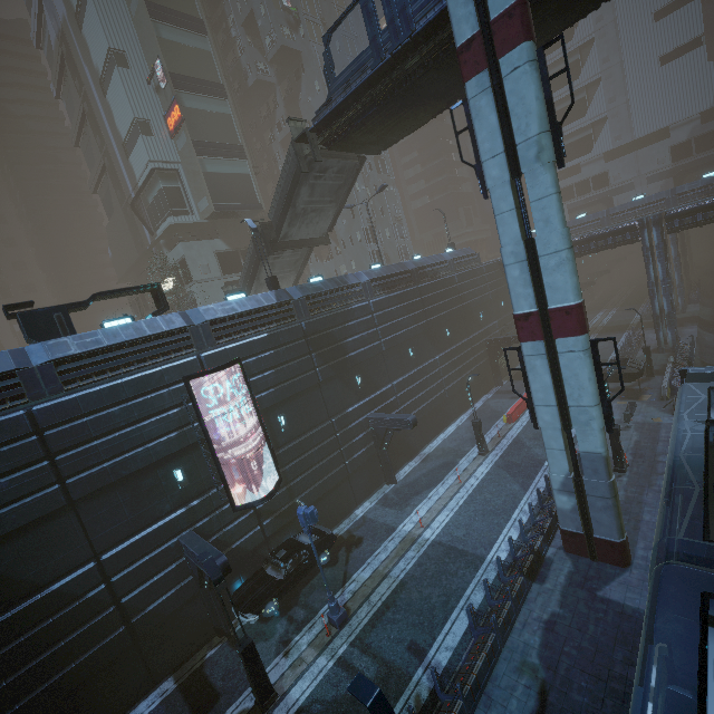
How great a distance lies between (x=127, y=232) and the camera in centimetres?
4338

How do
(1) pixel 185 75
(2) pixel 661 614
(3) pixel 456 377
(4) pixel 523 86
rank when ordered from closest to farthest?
(2) pixel 661 614, (4) pixel 523 86, (3) pixel 456 377, (1) pixel 185 75

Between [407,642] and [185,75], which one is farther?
[185,75]

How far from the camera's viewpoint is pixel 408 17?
13484mm

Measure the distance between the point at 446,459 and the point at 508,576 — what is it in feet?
35.2

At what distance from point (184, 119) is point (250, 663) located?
40224 millimetres

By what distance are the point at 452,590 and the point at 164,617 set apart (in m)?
11.7

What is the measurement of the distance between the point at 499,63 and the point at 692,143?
66921 mm

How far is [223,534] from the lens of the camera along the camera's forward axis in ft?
53.4

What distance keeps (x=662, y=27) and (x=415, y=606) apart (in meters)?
81.4

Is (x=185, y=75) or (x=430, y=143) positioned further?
(x=430, y=143)

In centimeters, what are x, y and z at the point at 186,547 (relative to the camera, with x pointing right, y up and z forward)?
(-674, -753, 1413)

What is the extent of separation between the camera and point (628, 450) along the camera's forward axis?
20.1m

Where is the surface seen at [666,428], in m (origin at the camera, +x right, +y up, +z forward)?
(18.22, -4.24, 21.02)

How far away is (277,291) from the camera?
67.1ft

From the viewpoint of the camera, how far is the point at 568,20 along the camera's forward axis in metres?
13.7

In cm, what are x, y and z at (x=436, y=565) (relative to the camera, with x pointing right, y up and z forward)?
(359, -936, 1606)

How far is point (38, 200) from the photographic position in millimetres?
71062

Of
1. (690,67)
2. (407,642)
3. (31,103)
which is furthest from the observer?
(31,103)

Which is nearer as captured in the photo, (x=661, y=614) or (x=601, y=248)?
(x=661, y=614)

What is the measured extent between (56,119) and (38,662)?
101564 millimetres

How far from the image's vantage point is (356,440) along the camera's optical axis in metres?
22.4

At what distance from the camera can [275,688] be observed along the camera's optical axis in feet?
41.7
